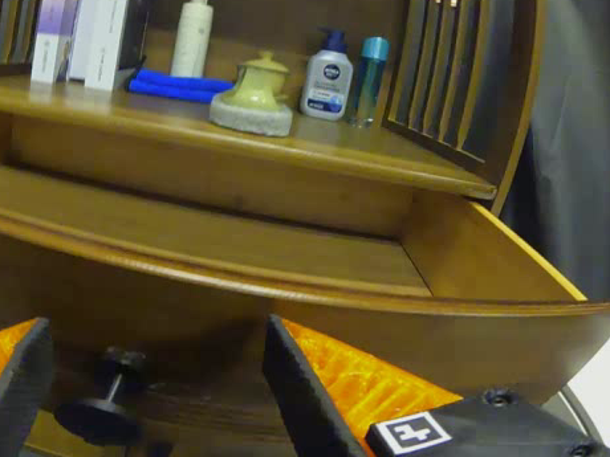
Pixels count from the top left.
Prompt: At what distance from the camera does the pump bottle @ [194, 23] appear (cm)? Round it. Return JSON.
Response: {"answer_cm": 48}

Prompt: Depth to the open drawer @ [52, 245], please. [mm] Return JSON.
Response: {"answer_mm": 140}

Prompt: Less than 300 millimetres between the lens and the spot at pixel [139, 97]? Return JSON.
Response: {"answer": false}

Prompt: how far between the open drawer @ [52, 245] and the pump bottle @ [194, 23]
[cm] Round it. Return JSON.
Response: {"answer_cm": 46}

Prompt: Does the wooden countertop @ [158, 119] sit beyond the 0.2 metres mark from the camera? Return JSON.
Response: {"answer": true}

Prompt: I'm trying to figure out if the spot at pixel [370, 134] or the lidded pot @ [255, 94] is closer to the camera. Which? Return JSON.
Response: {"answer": "lidded pot @ [255, 94]"}

